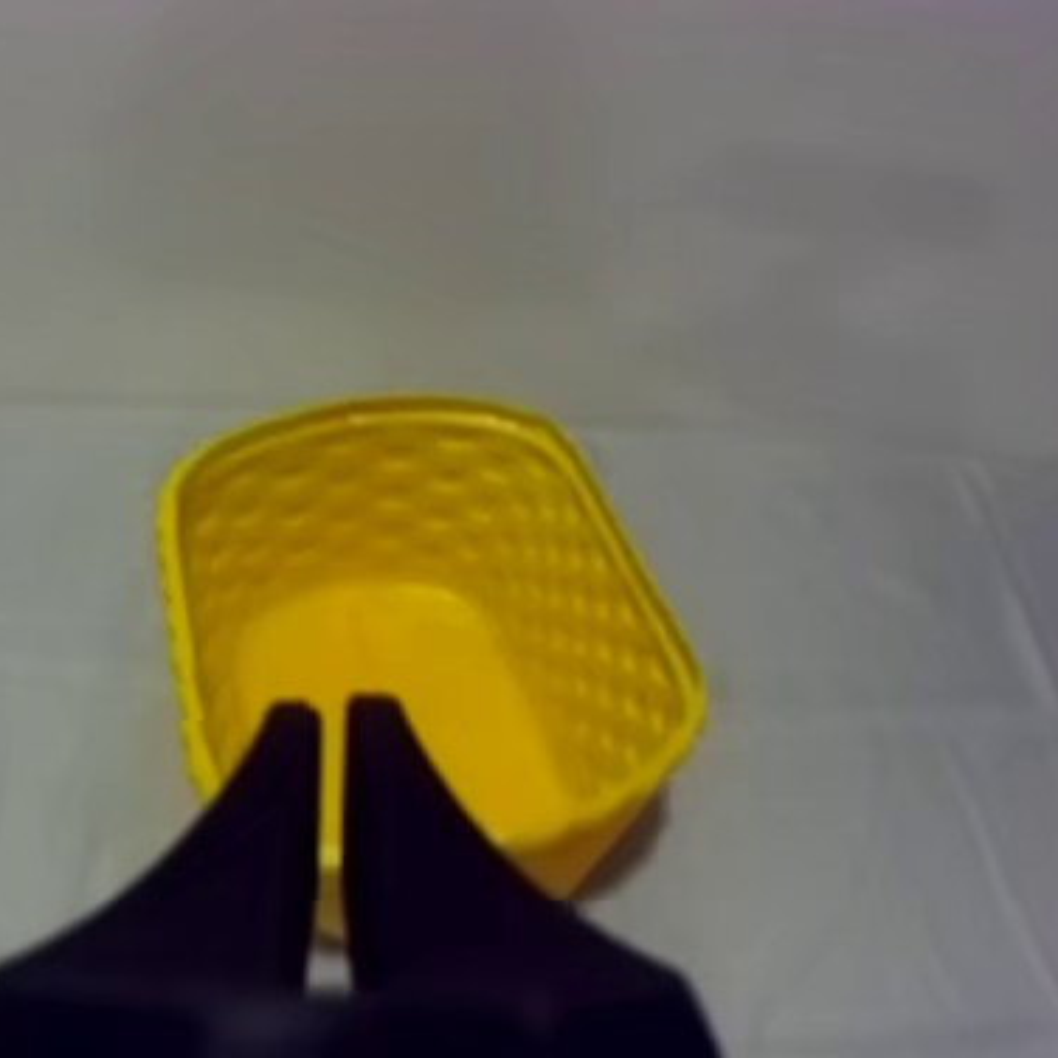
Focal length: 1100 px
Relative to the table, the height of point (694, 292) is 8.2 cm.
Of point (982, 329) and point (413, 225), point (413, 225) is higher.
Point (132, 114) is 16.8 cm above the table.
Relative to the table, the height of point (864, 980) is 0.0 cm.
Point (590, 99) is 18.3 cm above the table.
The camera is 40.0 cm above the table.
